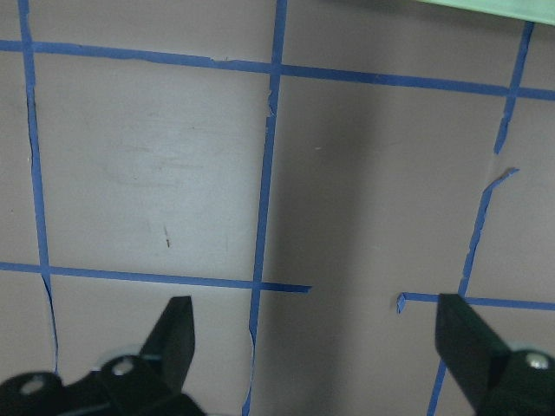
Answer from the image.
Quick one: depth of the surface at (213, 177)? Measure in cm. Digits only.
42.6
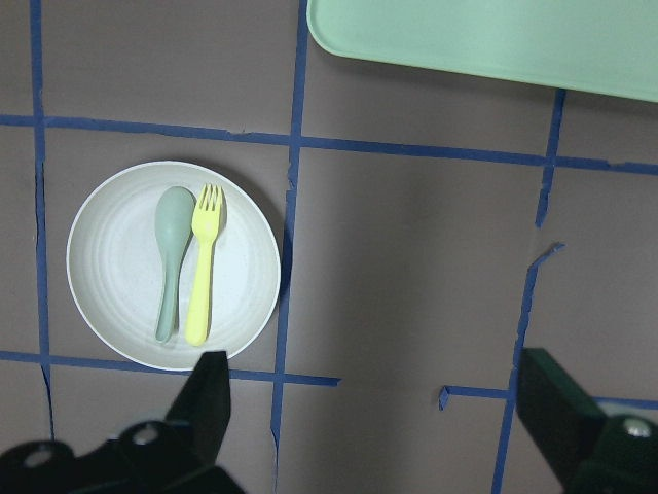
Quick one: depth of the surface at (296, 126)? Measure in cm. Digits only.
44.5
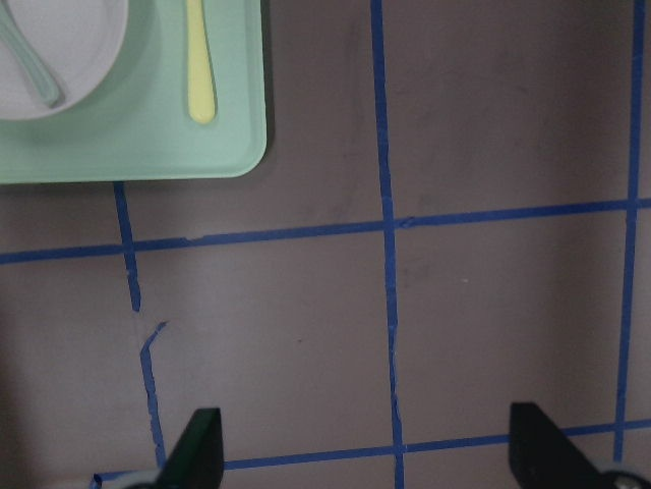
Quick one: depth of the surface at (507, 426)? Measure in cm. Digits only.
47.6
